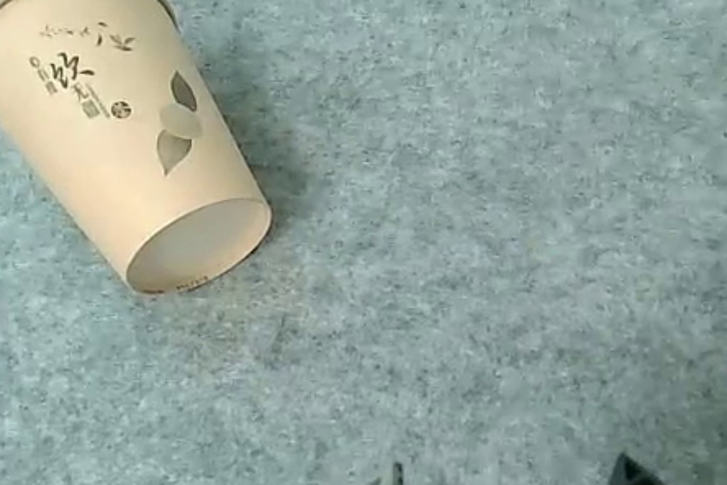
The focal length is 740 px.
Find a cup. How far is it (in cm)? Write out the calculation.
Position in the image: (113, 123)
Endpoints: (50, 186), (193, 65)
Apparent span = √((193 - 50)² + (186 - 65)²) = 187 px
Actual span ≈ 6.1 cm
Distance = focal length × actual span / apparent span = 740 × 6.1 / 187 = 24.1 cm
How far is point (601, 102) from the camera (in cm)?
27.3
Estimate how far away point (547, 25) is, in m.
0.28
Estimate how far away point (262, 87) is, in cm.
27.4
